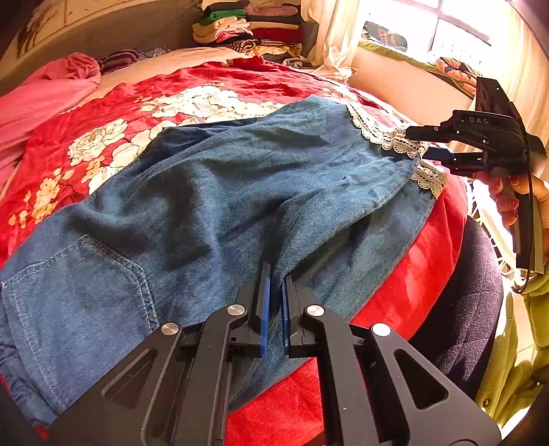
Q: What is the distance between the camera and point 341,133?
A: Approx. 22.4 centimetres.
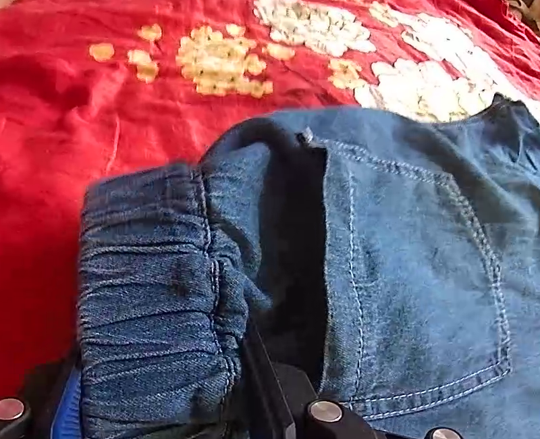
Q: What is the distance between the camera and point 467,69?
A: Approx. 37.5 centimetres.
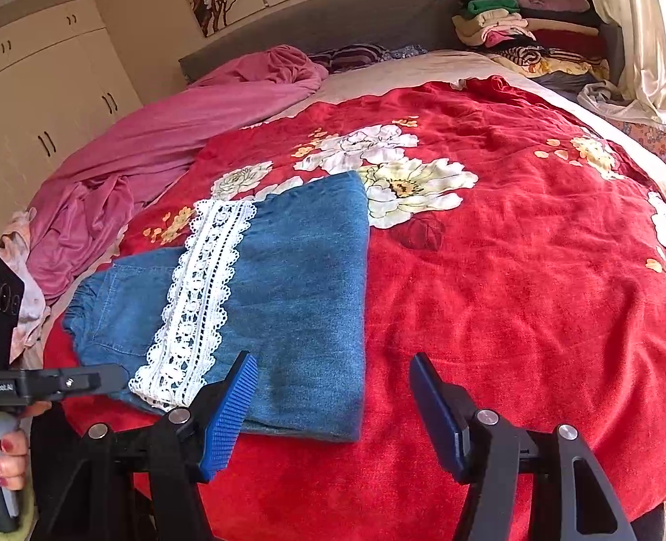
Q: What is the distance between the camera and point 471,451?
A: Approx. 6.2 centimetres.
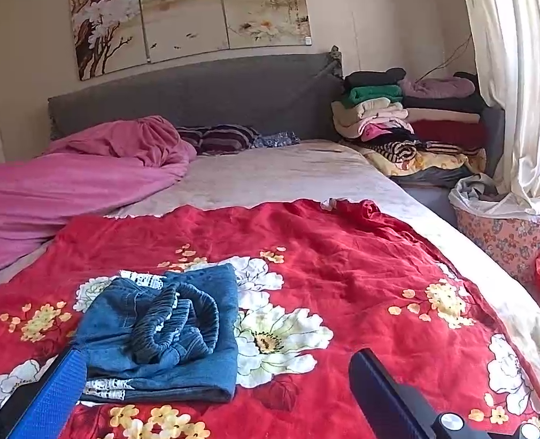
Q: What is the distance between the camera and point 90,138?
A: Approx. 114.9 centimetres.
